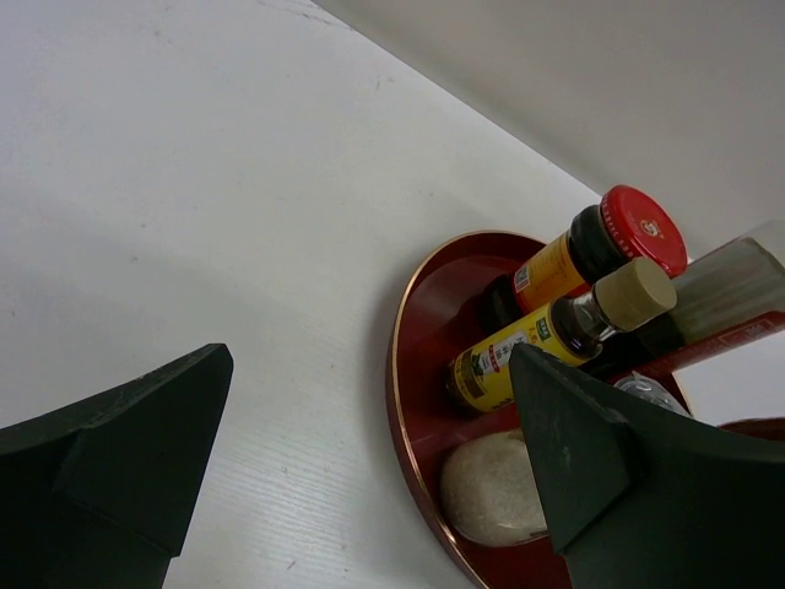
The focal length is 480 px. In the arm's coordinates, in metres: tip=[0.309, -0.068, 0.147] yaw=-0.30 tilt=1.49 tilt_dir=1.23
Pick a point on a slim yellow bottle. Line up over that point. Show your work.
Slim yellow bottle: pixel (570, 328)
Spot straight below the gripper: (245, 461)
Gap right in the picture ~ 0.126 m
Gap up in the picture ~ 0.056 m
Picture right, in the arm's axes = (cos(yaw), sin(yaw)) = (cos(-0.30), sin(-0.30)) = (0.955, -0.296)
Picture up, in the arm's axes = (-sin(yaw), cos(yaw)) = (0.296, 0.955)
Move = gap right * picture right + gap up * picture up = 0.126 * (0.955, -0.296) + 0.056 * (0.296, 0.955) = (0.137, 0.016) m
Target = tip + move = (0.309, -0.068) + (0.137, 0.016) = (0.446, -0.052) m
Distance to move = sqrt(0.137**2 + 0.016**2) = 0.138 m
Lined up to begin with (within 0.02 m)? 0.138 >= 0.02, so no
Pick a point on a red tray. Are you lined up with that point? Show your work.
Red tray: pixel (437, 328)
Spot straight below the gripper: (245, 461)
Gap right in the picture ~ 0.121 m
Gap up in the picture ~ 0.111 m
Picture right, in the arm's axes = (cos(yaw), sin(yaw)) = (cos(-0.30), sin(-0.30)) = (0.955, -0.296)
Picture up, in the arm's axes = (-sin(yaw), cos(yaw)) = (0.296, 0.955)
Move = gap right * picture right + gap up * picture up = 0.121 * (0.955, -0.296) + 0.111 * (0.296, 0.955) = (0.148, 0.070) m
Target = tip + move = (0.309, -0.068) + (0.148, 0.070) = (0.457, 0.002) m
Distance to move = sqrt(0.148**2 + 0.070**2) = 0.164 m
Lined up (within 0.02 m)? 0.164 >= 0.02, so no
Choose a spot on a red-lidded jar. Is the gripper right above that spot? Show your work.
Red-lidded jar: pixel (626, 227)
Spot straight below the gripper: (245, 461)
Gap right in the picture ~ 0.160 m
Gap up in the picture ~ 0.119 m
Picture right, in the arm's axes = (cos(yaw), sin(yaw)) = (cos(-0.30), sin(-0.30)) = (0.955, -0.296)
Picture up, in the arm's axes = (-sin(yaw), cos(yaw)) = (0.296, 0.955)
Move = gap right * picture right + gap up * picture up = 0.160 * (0.955, -0.296) + 0.119 * (0.296, 0.955) = (0.188, 0.066) m
Target = tip + move = (0.309, -0.068) + (0.188, 0.066) = (0.497, -0.002) m
Distance to move = sqrt(0.188**2 + 0.066**2) = 0.199 m
Lined up (within 0.02 m)? 0.199 >= 0.02, so no
